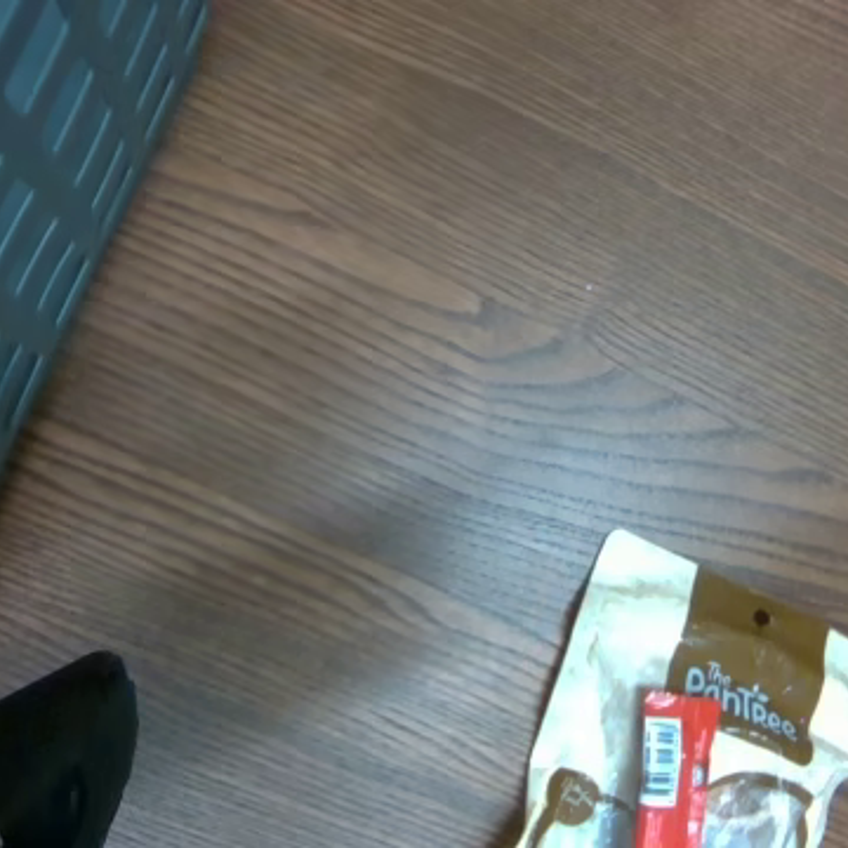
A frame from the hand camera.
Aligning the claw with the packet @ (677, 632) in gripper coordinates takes 2.5 in right and 5.9 in down.
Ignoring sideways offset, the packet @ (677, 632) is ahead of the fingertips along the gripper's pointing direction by 7.2 in.
